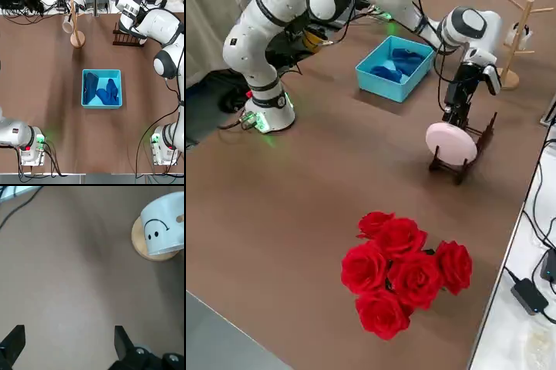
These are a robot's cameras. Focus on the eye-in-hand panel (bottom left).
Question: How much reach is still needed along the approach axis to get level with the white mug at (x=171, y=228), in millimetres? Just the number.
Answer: 110

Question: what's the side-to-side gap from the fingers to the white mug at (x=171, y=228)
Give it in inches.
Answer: 6.2 to the right

